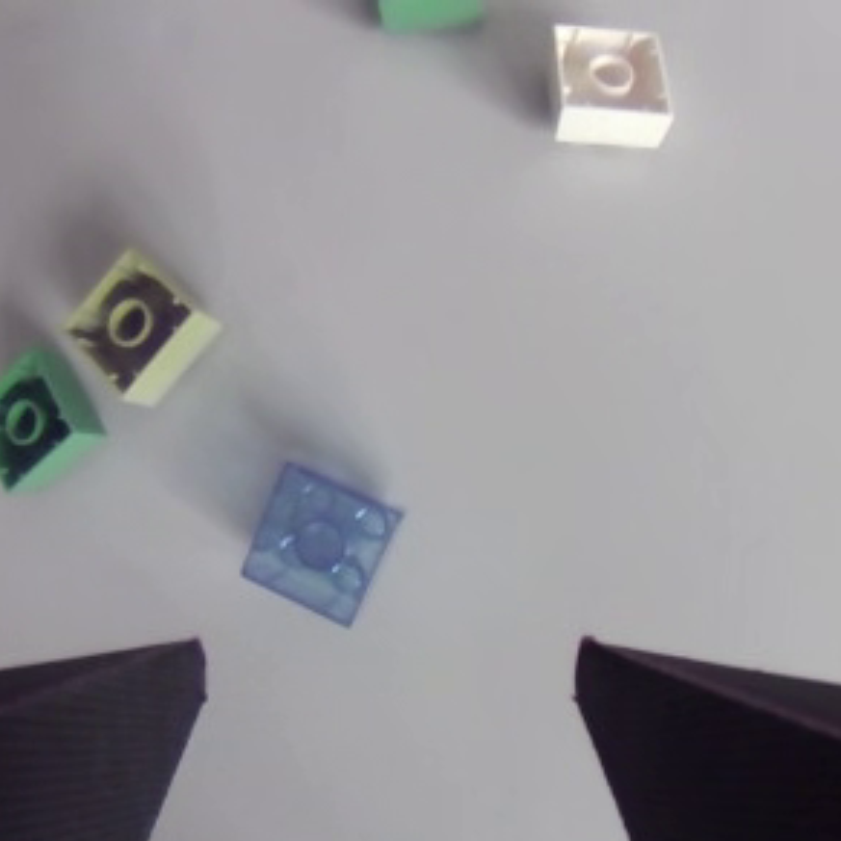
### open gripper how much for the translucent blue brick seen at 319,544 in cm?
3.1

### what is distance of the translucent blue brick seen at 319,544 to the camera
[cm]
16.0

